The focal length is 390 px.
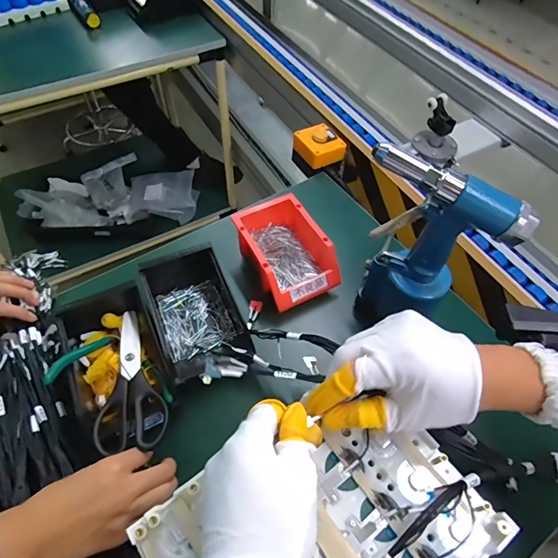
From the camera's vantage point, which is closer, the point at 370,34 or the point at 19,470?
the point at 19,470

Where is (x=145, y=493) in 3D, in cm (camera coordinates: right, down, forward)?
(-13.1, 21.0, 38.7)

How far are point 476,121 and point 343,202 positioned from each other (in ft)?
1.99

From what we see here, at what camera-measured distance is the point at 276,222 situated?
65.4 centimetres

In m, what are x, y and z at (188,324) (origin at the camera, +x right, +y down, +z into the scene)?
(-0.130, 0.066, 0.564)

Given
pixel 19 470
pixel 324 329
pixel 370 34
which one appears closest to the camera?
pixel 19 470

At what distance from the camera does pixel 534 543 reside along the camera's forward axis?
427 mm

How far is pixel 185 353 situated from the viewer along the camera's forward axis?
1.767 feet

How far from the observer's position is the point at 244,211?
60.8cm

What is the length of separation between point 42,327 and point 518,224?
58.7 cm

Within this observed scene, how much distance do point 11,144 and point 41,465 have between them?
2226 mm

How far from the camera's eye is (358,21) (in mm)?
1414

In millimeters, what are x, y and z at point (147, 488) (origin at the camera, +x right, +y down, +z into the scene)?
(-130, 207, 390)

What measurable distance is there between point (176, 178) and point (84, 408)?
1292 mm

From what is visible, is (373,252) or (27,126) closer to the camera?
(373,252)

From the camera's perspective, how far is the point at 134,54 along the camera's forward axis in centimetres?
111.2

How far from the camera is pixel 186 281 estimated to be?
0.60 m

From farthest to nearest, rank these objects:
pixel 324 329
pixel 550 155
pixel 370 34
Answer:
1. pixel 370 34
2. pixel 550 155
3. pixel 324 329

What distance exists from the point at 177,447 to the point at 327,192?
0.52 m

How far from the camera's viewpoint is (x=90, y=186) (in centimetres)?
145.2

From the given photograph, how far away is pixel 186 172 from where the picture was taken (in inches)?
63.46

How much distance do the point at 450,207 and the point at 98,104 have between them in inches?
84.19

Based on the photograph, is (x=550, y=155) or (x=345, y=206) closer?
(x=345, y=206)
